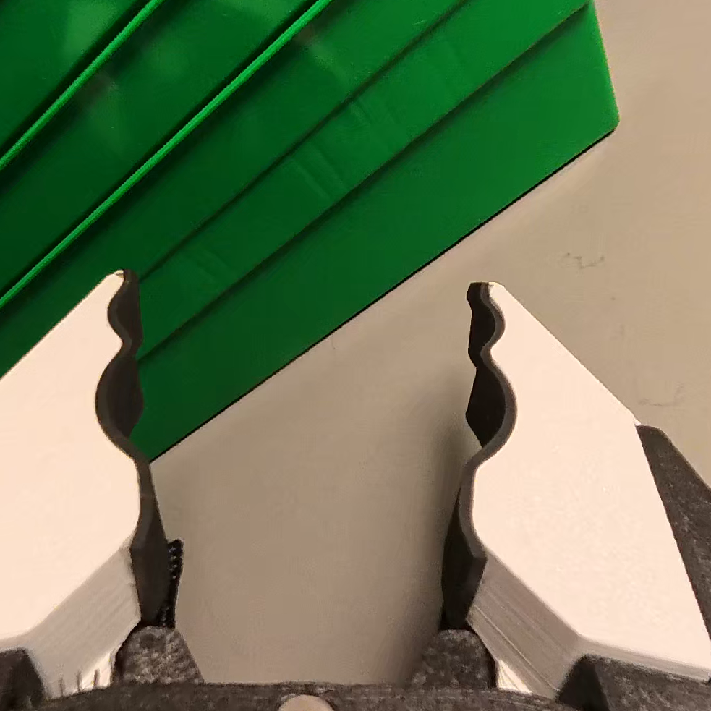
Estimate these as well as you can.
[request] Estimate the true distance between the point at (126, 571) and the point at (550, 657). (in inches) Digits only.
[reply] 1.9
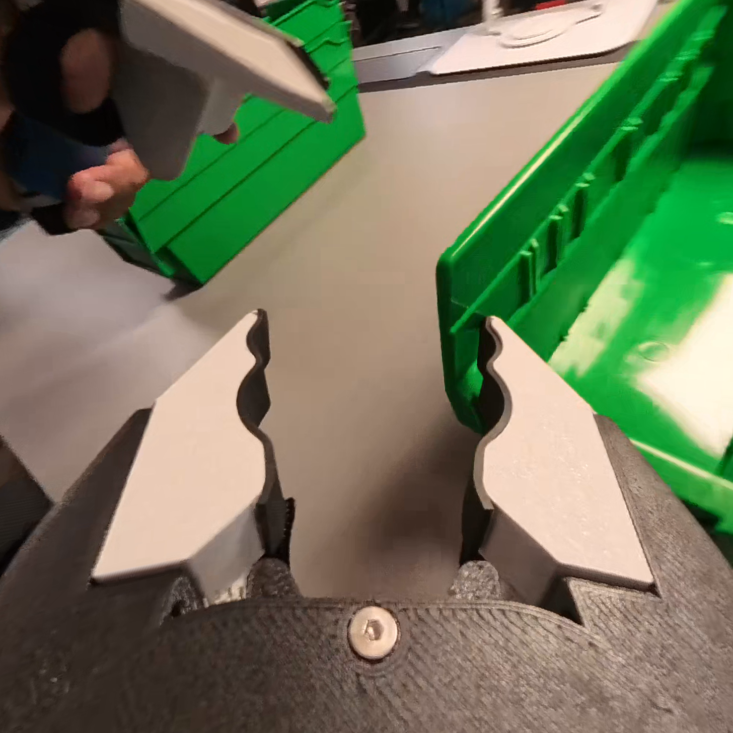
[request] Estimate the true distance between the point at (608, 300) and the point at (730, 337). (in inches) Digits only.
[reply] 2.1
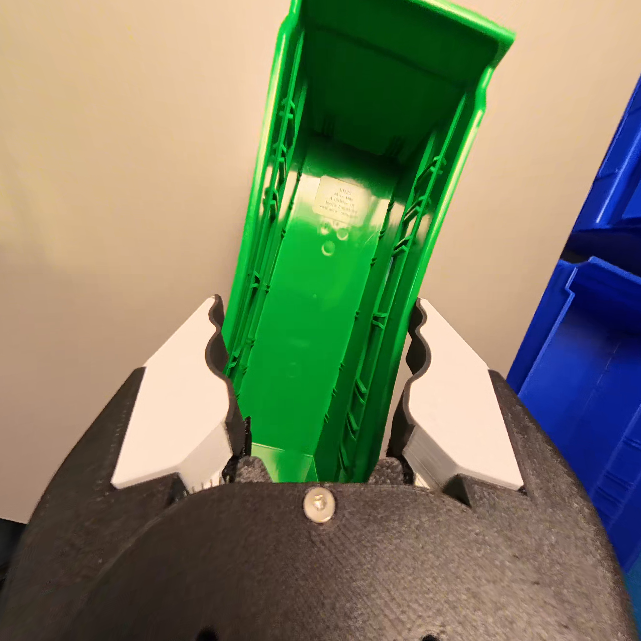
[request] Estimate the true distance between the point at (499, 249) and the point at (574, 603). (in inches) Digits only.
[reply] 10.2
